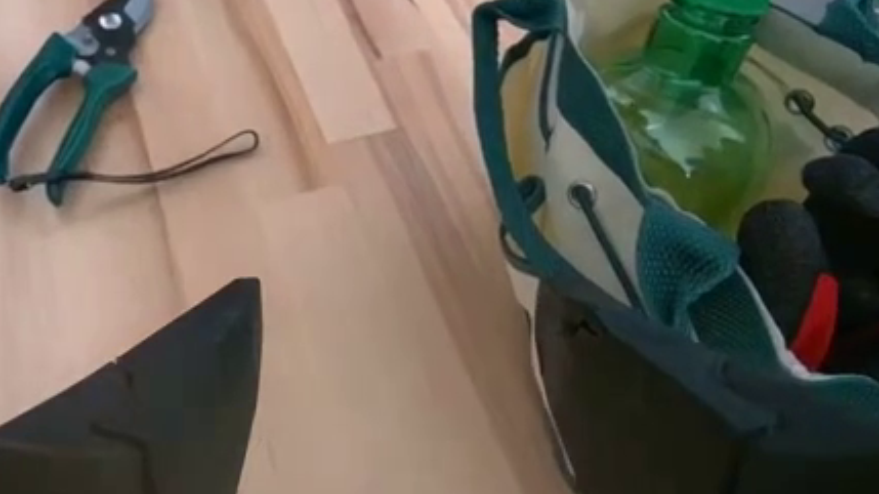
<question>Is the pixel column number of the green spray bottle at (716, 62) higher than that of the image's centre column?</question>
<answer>yes</answer>
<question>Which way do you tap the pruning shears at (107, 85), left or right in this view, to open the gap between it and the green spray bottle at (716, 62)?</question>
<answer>left</answer>
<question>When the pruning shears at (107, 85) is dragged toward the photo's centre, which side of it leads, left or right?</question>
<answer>right</answer>
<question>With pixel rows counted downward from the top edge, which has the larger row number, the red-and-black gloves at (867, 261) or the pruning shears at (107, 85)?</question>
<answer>the red-and-black gloves</answer>
